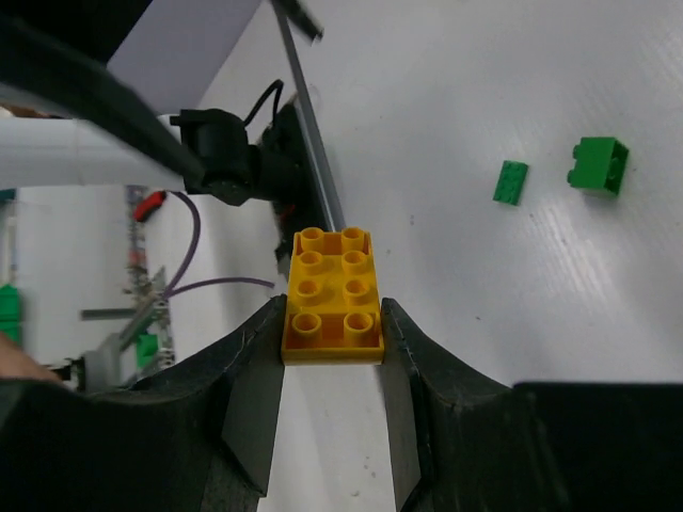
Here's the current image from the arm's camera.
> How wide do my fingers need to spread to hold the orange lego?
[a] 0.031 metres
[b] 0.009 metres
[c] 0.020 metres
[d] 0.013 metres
a
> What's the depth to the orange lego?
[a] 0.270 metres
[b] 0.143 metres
b
